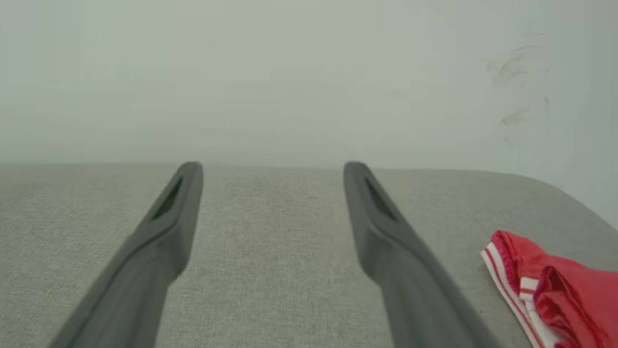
The spot at 207,75 lies at roughly 0.61 m from the camera.
The real-world distance between the spot at 341,326 and the spot at 602,104 is approximately 0.65 m.
For the spot at 384,134 versus the spot at 68,188, closer to the camera is the spot at 68,188.
Along the camera's viewing axis, the spot at 341,326 is 0.26 m out.
From the lens, the spot at 602,104 is about 0.64 m away.
Looking through the camera, the spot at 38,93 is about 0.62 m away.
A string stretched from the spot at 384,134 to the spot at 20,217 would measure 0.56 m.
